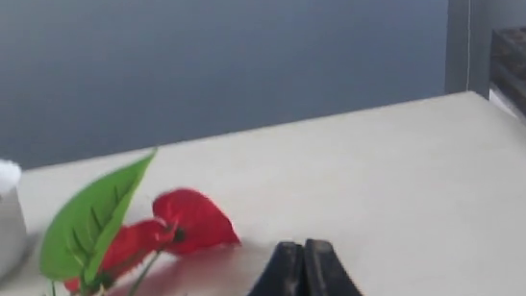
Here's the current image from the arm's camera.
Input: In this image, is the broad green leaf at (80, 234) less than 4 in from the tips of the fingers?
Output: no
Input: How far away along the pointing direction is the red flower at (199, 226) from the gripper fingertips? Use inches.
Output: 10.5 in
Input: Which way is the red flower at (199, 226) from the fingertips, left or right, and how far? Use inches.
Output: 3.5 in to the left
